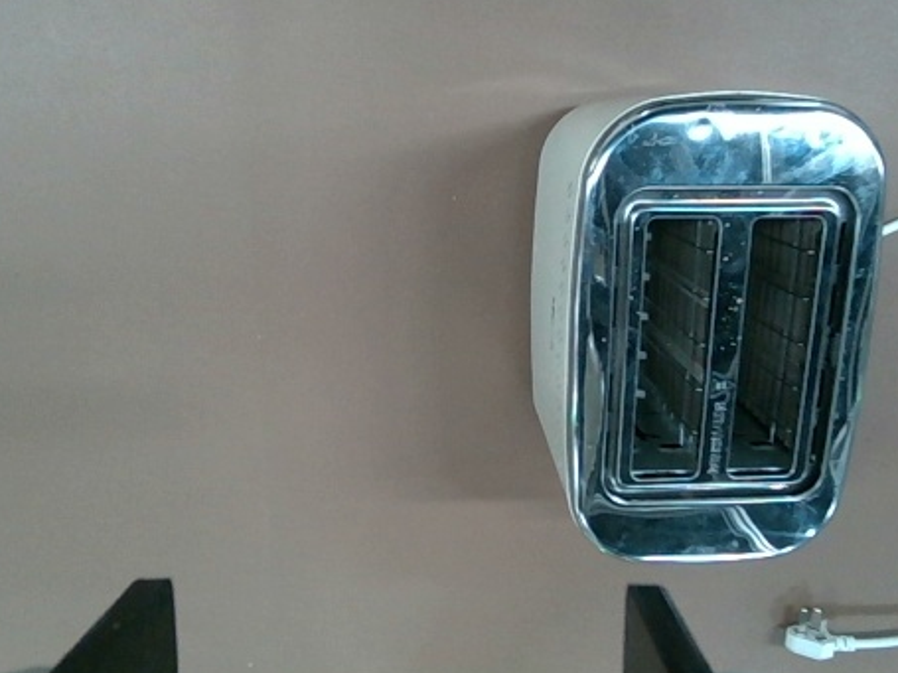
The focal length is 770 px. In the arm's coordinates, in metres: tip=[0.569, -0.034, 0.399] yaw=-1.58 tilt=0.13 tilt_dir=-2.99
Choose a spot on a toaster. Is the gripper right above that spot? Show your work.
Toaster: pixel (709, 320)
Going straight down, the gripper lands at: (424, 272)
Gap right in the picture ≈ 0.145 m
Gap up in the picture ≈ 0.004 m
Picture right, in the arm's axes = (cos(yaw), sin(yaw)) = (cos(-1.58), sin(-1.58)) = (-0.009, -1.000)
Picture up, in the arm's axes = (-sin(yaw), cos(yaw)) = (1.000, -0.009)
Move = gap right × picture right + gap up × picture up = 0.145 × (-0.009, -1.000) + 0.004 × (1.000, -0.009) = (0.003, -0.145) m
New position = tip + move = (0.569, -0.034) + (0.003, -0.145) = (0.572, -0.179) m
Distance to move = √(0.003² + (-0.145)²) = 0.145 m
Lined up (within 0.02 m)? 0.145 ≥ 0.02, so no
